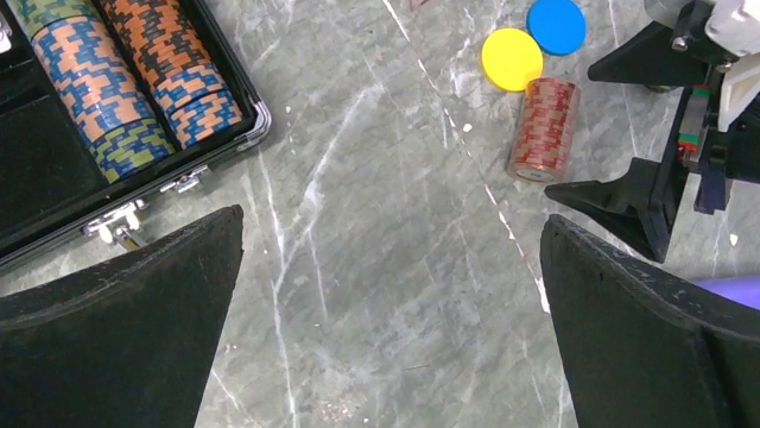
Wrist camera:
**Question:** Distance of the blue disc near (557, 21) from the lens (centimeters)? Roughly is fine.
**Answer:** ~40 centimeters

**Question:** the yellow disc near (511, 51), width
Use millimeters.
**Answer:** ~48 millimeters

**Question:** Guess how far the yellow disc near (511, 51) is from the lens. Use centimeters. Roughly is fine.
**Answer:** ~39 centimeters

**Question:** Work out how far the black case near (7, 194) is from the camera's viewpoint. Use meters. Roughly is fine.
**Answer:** ~0.29 meters

